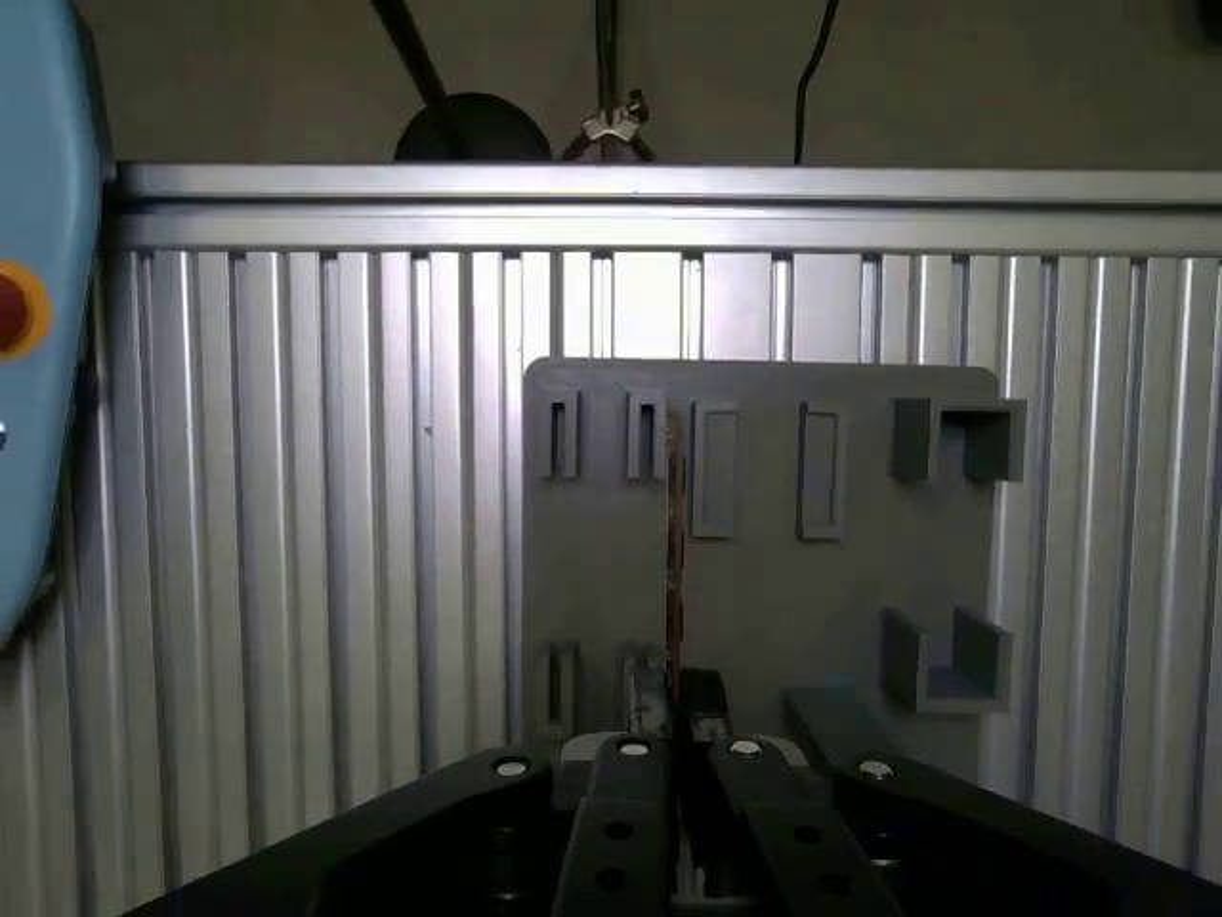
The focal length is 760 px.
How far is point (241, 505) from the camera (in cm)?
33.3
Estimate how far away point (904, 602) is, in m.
0.332
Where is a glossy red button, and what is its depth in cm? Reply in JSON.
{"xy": [14, 306], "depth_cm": 27.7}
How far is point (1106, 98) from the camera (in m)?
1.079
